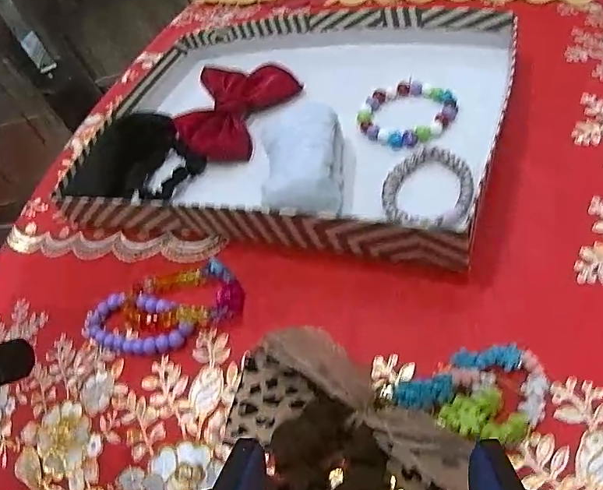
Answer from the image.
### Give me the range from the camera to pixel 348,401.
Approximately 19.4 centimetres

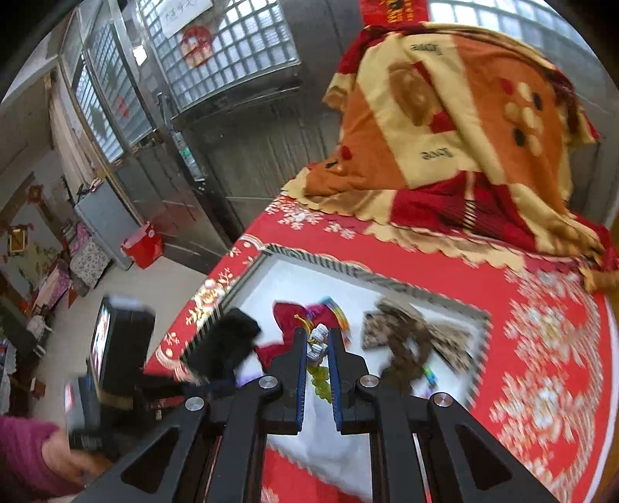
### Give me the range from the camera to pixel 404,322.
Approximately 24.8 centimetres

